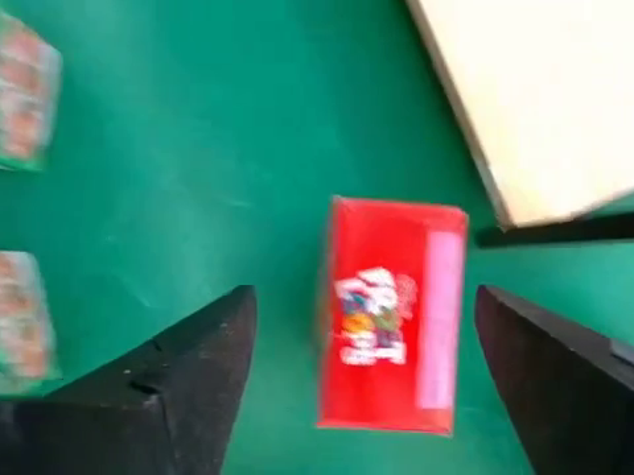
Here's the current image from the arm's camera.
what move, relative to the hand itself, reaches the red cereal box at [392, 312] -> 0.7 centimetres right, 1.2 centimetres down and 1.8 centimetres forward
